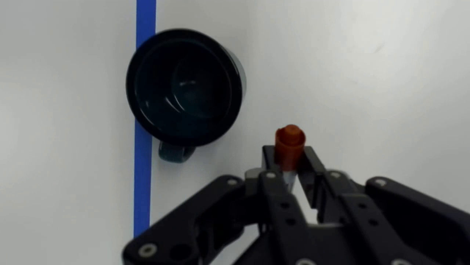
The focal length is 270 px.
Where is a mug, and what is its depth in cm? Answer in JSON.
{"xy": [185, 88], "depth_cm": 31.1}
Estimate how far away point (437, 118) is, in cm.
29.8
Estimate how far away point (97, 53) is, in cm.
33.3
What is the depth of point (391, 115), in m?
0.303
